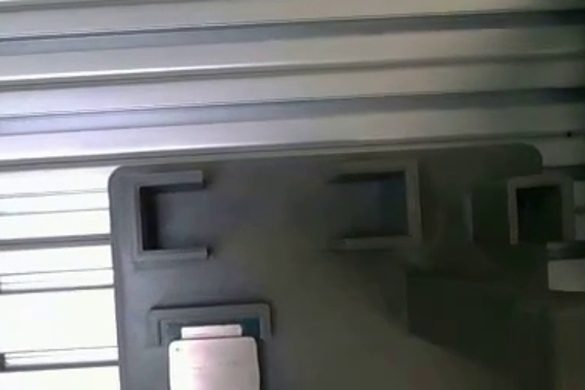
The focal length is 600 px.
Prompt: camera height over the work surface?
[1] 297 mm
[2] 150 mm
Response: [1] 297 mm

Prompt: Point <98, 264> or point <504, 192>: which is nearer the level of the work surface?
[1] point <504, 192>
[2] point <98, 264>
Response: [2] point <98, 264>

